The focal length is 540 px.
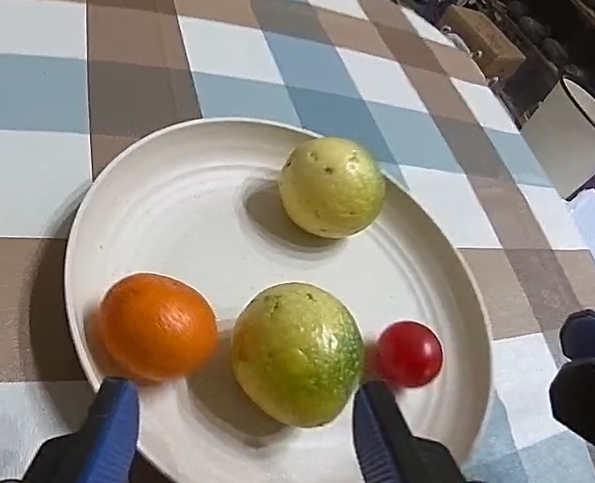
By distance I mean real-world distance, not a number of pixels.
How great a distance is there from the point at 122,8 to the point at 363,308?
25.3cm

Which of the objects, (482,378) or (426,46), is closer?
(482,378)

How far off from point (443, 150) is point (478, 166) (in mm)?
34

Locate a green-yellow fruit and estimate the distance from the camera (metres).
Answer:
(297, 353), 0.178 metres

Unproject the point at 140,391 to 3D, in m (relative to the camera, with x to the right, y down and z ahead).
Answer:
(-0.057, 0.055, 0.187)

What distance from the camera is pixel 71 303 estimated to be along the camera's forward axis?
0.562 feet

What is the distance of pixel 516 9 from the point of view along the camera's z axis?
1542 mm

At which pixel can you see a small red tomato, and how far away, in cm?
[407,353], 22.9 cm

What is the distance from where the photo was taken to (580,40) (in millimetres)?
1445

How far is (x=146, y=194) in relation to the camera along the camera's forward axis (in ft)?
0.765

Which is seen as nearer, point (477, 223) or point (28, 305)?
point (28, 305)

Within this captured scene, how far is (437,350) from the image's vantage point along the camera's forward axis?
232mm

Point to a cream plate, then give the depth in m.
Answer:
[192,226], 0.243 m

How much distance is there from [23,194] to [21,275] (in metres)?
0.042

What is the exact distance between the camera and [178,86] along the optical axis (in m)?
0.307

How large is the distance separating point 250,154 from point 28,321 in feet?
0.456

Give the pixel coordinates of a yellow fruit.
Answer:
(333, 186)

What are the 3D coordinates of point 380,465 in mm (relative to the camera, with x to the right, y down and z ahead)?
(17, 44, 100)

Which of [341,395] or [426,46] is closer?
[341,395]

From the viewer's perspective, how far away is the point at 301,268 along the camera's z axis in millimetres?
259

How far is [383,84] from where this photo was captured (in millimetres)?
414
